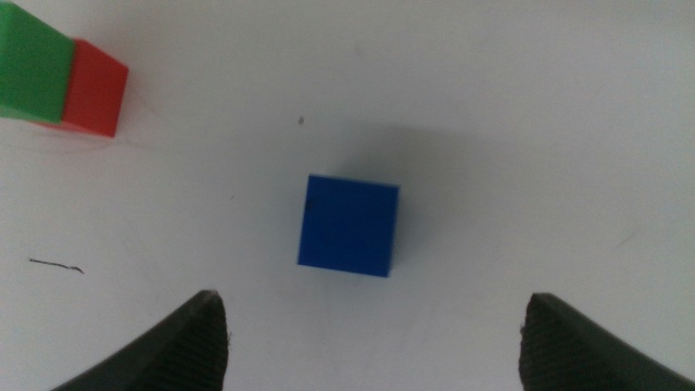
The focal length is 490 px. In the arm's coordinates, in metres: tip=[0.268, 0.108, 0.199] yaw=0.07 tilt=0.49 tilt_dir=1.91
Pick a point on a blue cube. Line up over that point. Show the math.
Blue cube: pixel (349, 227)
Going straight down, the gripper lands at: (400, 280)
Offset right in the picture ≈ -0.025 m
Offset up in the picture ≈ 0.030 m
Picture right, in the arm's axes = (cos(yaw), sin(yaw)) = (cos(0.07), sin(0.07)) = (0.998, 0.070)
Picture up, in the arm's axes = (-sin(yaw), cos(yaw)) = (-0.070, 0.998)
Move = offset right · picture right + offset up · picture up = -0.025 · (0.998, 0.070) + 0.030 · (-0.070, 0.998) = (-0.027, 0.028) m
Goal = tip + move = (0.268, 0.108) + (-0.027, 0.028) = (0.241, 0.136) m
Distance to move = √((-0.027)² + 0.028²) = 0.039 m
Lined up before moving (within 0.02 m)? 0.039 ≥ 0.02, so no
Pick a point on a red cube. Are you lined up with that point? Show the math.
Red cube: pixel (98, 72)
Going straight down, the gripper lands at: (400, 280)
Offset right in the picture ≈ -0.181 m
Offset up in the picture ≈ 0.124 m
Picture right, in the arm's axes = (cos(yaw), sin(yaw)) = (cos(0.07), sin(0.07)) = (0.998, 0.070)
Picture up, in the arm's axes = (-sin(yaw), cos(yaw)) = (-0.070, 0.998)
Move = offset right · picture right + offset up · picture up = -0.181 · (0.998, 0.070) + 0.124 · (-0.070, 0.998) = (-0.189, 0.111) m
Goal = tip + move = (0.268, 0.108) + (-0.189, 0.111) = (0.079, 0.219) m
Distance to move = √((-0.189)² + 0.111²) = 0.219 m
Lined up (within 0.02 m)? 0.219 ≥ 0.02, so no
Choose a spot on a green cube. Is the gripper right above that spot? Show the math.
Green cube: pixel (37, 49)
Going straight down, the gripper lands at: (400, 280)
Offset right in the picture ≈ -0.182 m
Offset up in the picture ≈ 0.119 m
Picture right, in the arm's axes = (cos(yaw), sin(yaw)) = (cos(0.07), sin(0.07)) = (0.998, 0.070)
Picture up, in the arm's axes = (-sin(yaw), cos(yaw)) = (-0.070, 0.998)
Move = offset right · picture right + offset up · picture up = -0.182 · (0.998, 0.070) + 0.119 · (-0.070, 0.998) = (-0.190, 0.106) m
Goal = tip + move = (0.268, 0.108) + (-0.190, 0.106) = (0.078, 0.214) m
Distance to move = √((-0.190)² + 0.106²) = 0.218 m
Lined up (within 0.02 m)? 0.218 ≥ 0.02, so no
